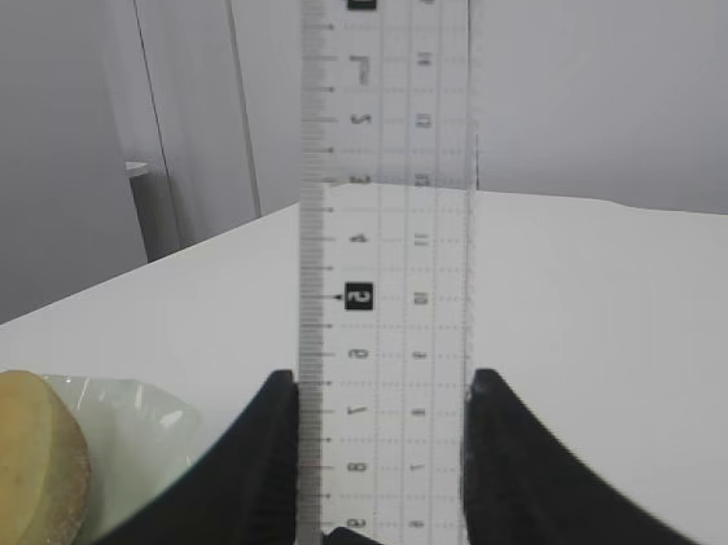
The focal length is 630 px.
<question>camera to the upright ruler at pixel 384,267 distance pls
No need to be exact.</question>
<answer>11 centimetres</answer>
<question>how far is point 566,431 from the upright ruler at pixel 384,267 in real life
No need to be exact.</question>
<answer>30 centimetres</answer>
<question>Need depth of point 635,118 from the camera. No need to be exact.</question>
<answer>79 centimetres</answer>
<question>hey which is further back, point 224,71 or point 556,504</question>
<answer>Point 224,71</answer>
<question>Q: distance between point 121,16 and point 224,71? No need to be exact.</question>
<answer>39 centimetres</answer>
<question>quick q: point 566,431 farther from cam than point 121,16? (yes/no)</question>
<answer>No</answer>
